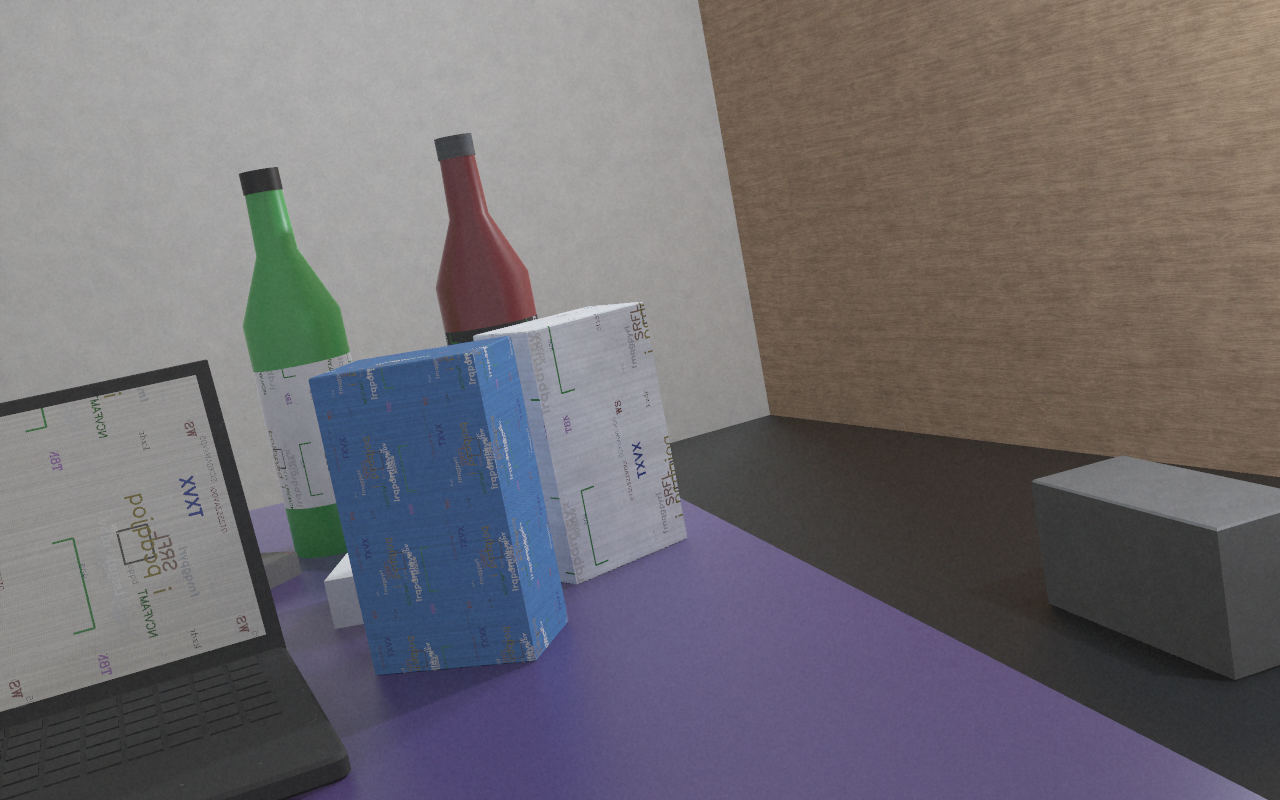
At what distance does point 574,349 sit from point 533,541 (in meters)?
0.151

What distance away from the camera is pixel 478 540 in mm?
692

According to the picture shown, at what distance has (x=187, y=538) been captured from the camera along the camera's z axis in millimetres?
774

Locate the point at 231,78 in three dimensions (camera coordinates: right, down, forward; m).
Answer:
(-1.320, -1.039, 4.266)

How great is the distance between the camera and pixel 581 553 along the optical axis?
0.825m

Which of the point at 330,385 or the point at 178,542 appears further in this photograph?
the point at 178,542

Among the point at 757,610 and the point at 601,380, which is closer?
the point at 757,610

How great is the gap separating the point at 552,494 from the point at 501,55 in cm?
408.4

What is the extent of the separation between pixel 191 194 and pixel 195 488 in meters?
3.710

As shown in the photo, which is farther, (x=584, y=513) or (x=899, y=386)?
(x=899, y=386)

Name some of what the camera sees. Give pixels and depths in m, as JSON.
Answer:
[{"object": "box", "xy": [441, 507], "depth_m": 0.693}]

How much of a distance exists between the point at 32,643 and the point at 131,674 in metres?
0.055

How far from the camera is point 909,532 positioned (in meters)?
3.324

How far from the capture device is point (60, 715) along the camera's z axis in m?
0.716

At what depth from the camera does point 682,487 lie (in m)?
4.287

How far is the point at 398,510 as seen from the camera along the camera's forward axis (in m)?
0.700

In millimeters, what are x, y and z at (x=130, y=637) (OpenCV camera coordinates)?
(-288, 134, 748)

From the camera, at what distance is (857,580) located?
3.029 metres
